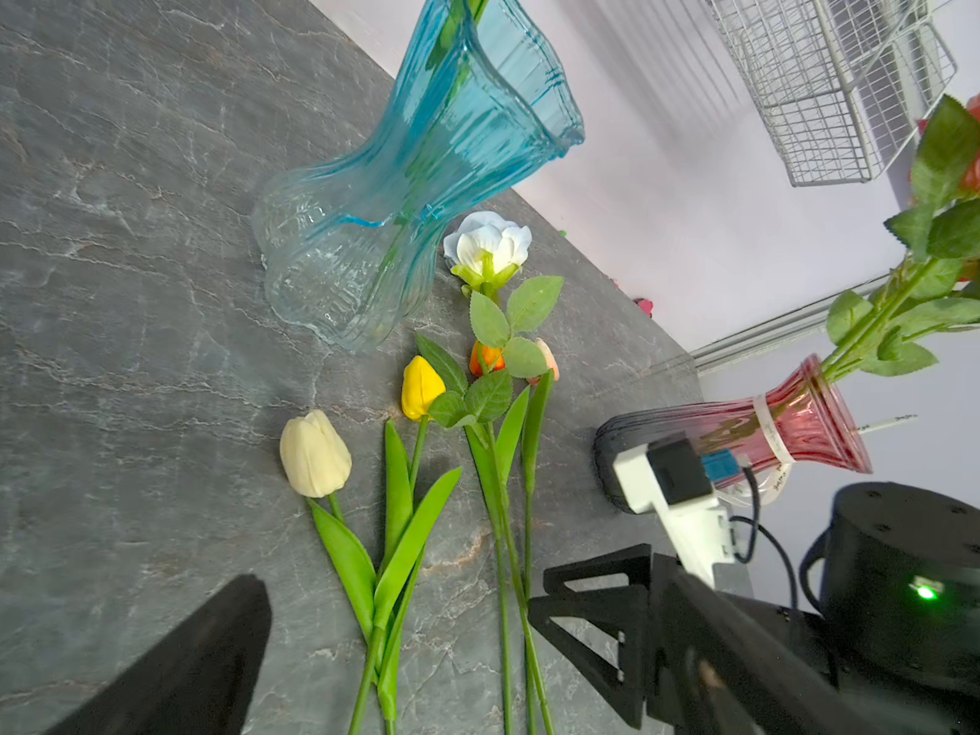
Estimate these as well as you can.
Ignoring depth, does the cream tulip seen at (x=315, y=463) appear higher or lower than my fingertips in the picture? higher
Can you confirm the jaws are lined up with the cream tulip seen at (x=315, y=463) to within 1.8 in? no
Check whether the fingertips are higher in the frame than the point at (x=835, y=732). yes
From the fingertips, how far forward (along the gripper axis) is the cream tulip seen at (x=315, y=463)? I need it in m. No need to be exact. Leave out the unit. 0.11
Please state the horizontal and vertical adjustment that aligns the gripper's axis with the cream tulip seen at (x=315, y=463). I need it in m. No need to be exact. 0.08 left, then 0.06 down
